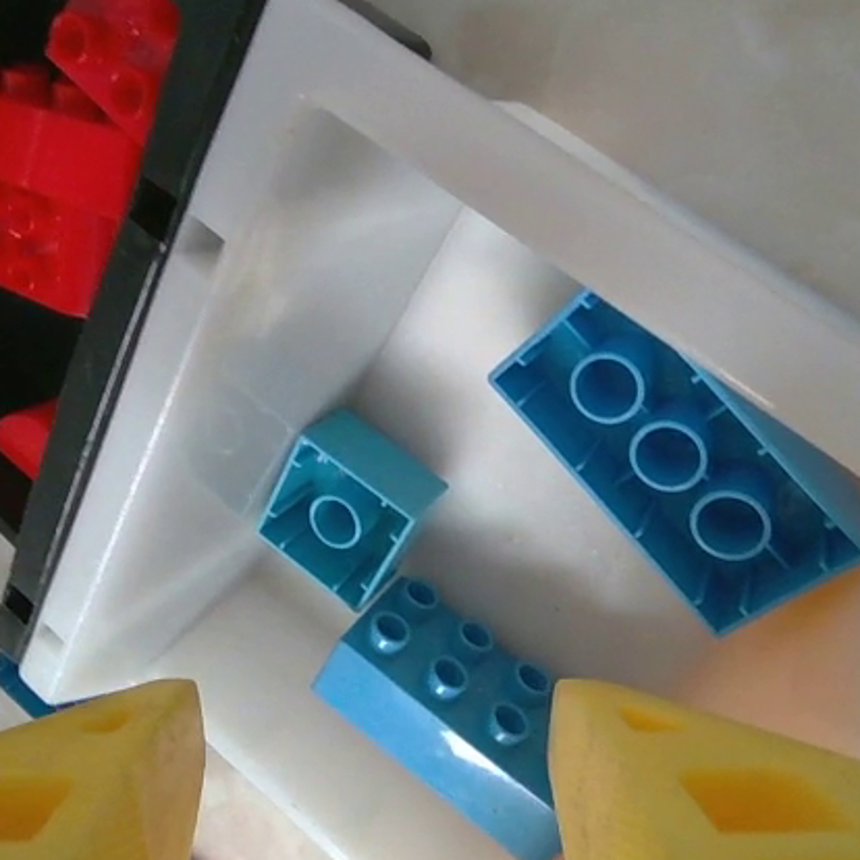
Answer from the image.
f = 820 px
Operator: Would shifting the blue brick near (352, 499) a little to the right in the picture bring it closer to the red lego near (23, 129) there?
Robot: no
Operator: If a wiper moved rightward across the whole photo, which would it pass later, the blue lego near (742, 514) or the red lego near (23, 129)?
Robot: the blue lego
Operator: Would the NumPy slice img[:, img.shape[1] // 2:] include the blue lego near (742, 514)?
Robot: yes
